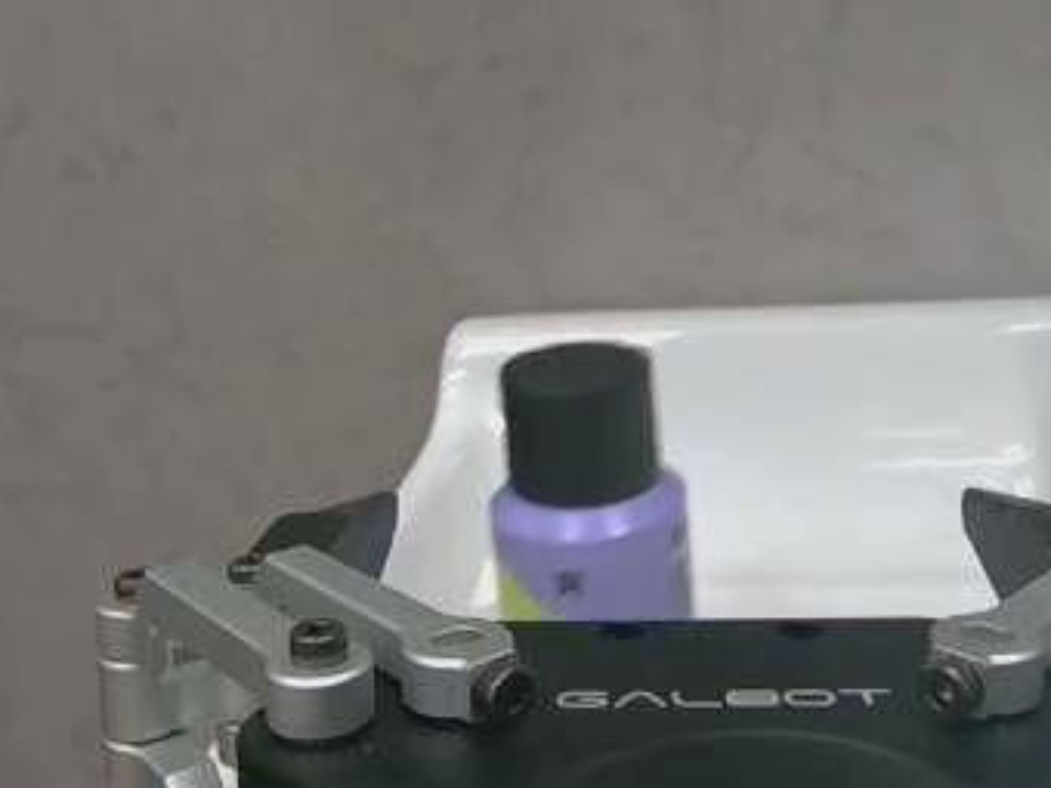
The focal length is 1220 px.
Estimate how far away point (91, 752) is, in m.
0.586
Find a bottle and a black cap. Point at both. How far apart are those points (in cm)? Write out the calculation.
Bottle: pixel (591, 536), depth ≈ 25.5 cm
Black cap: pixel (576, 397), depth ≈ 25.7 cm
Gap in the image plane ≈ 2.9 cm
Depth gap = 25.7 − 25.5 = 0.2 cm
Straight-line distance = √(gap in the image plane² + depth gap²) = √(2.9² + 0.2²) = 2.9 cm
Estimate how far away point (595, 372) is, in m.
0.265
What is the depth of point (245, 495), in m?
0.522
